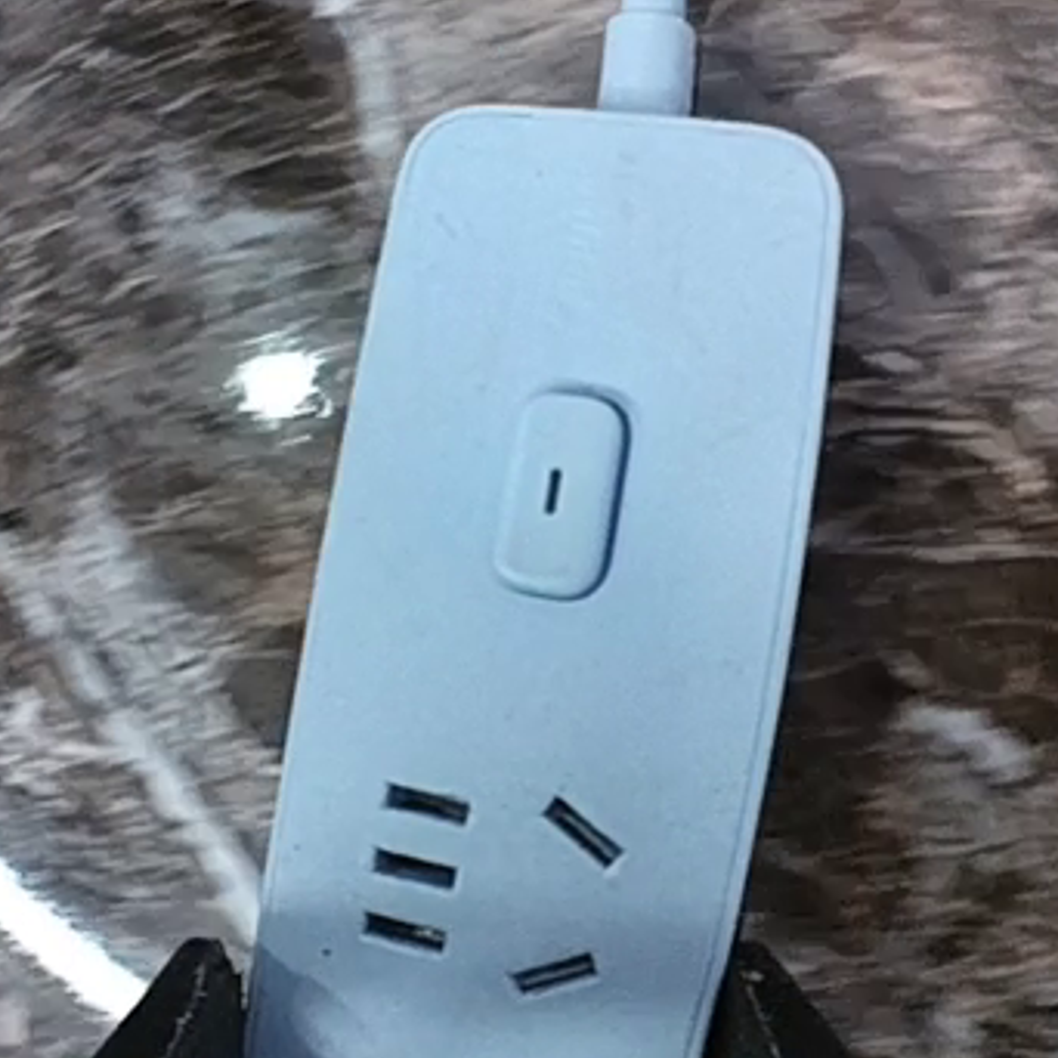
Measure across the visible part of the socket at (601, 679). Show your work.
Physical size ~ 3.9 cm
Opposite edges: (311, 628), (777, 710)
Apparent size = sqrt((777 - 311)**2 + (710 - 628)**2) = 473 px
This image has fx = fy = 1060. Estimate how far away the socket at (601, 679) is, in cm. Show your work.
Depth = focal length * physical size / apparent size = 1060 * 3.9 / 473 = 8.7 cm
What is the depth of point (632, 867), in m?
0.078
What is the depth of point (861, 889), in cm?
10.6
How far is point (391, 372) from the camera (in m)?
0.091
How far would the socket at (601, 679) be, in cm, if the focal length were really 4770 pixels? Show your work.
Depth = focal length * physical size / apparent size = 4770 * 3.9 / 473 = 39.3 cm
